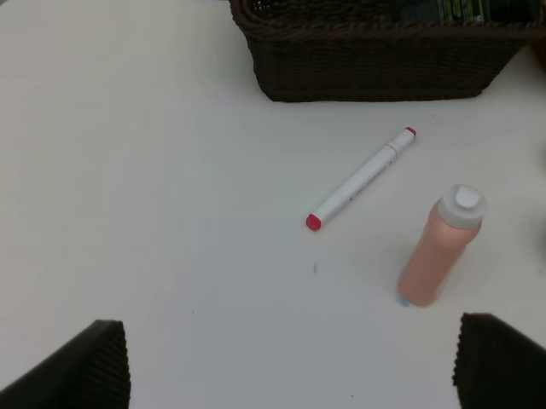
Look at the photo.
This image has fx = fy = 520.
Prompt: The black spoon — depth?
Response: Not found.

Prompt: Compute the depth of the marker in camera coordinates.
Response: About 45.9 cm.

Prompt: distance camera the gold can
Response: Not in view.

